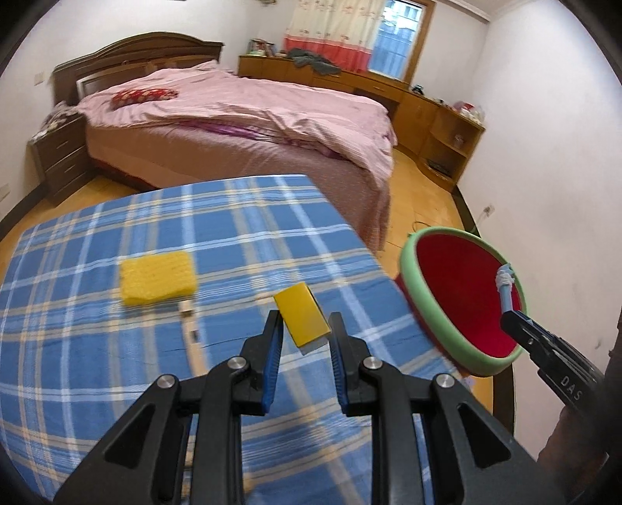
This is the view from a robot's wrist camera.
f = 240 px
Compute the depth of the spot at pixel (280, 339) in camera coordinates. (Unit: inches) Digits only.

4.5

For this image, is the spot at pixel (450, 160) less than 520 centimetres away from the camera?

yes

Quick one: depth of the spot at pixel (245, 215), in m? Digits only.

0.300

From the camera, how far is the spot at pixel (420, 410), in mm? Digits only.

64

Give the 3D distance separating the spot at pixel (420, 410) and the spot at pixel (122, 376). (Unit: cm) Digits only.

21.0

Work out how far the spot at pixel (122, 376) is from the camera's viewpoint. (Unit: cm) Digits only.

13.4

